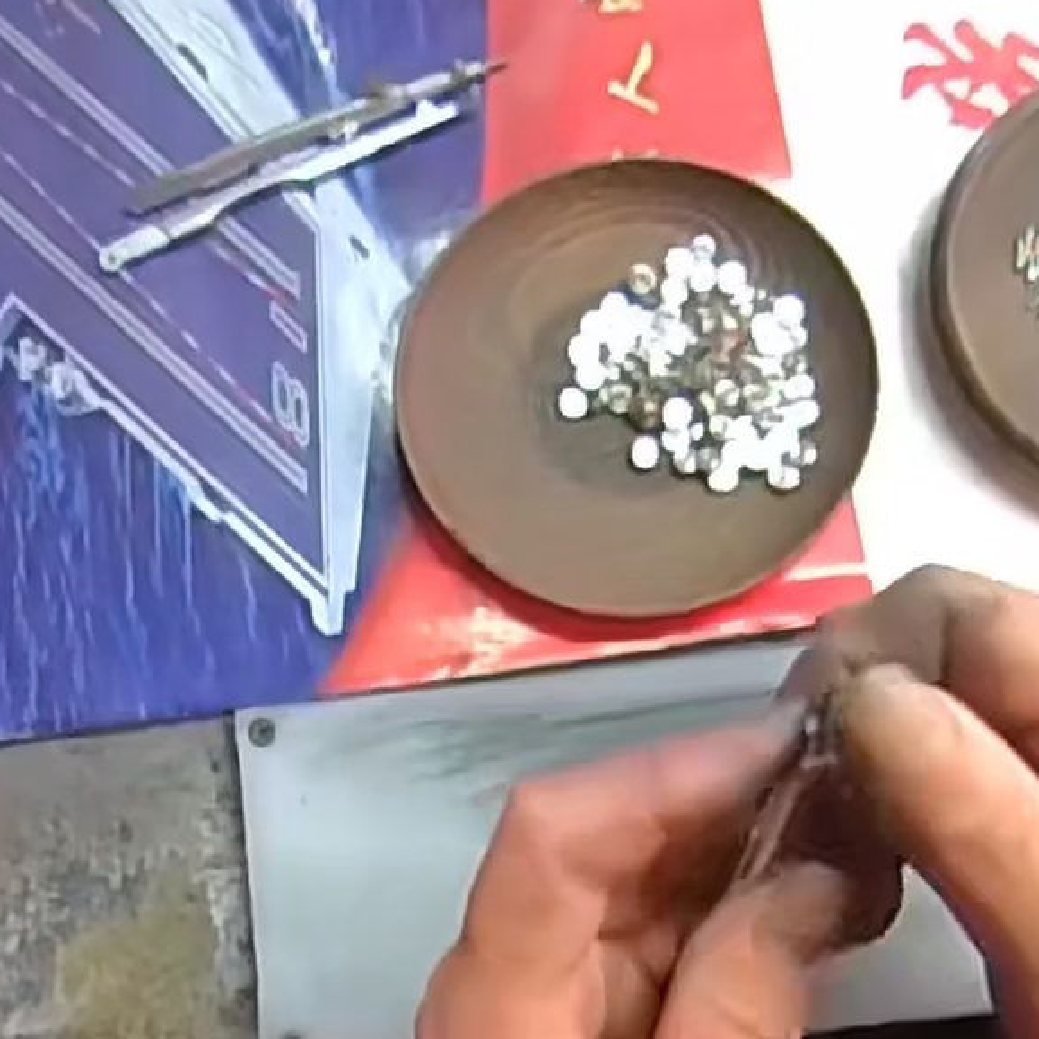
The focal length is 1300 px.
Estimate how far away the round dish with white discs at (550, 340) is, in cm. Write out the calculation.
Edge pixels: (394, 385), (880, 385)
Physical span across the line of sight ≈ 12.5 cm
Span in pixels = 880 - 394 = 486 px
Depth = focal length × physical span / span in pixels = 1300 × 12.5 / 486 = 33.4 cm
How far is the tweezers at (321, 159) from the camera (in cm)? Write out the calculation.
Edge pixels: (103, 246), (503, 67)
Physical span across the line of sight ≈ 12.0 cm
Span in pixels = √((503 - 103)² + (246 - 67)²) = 438 px
Depth = focal length × physical span / span in pixels = 1300 × 12.0 / 438 = 35.6 cm
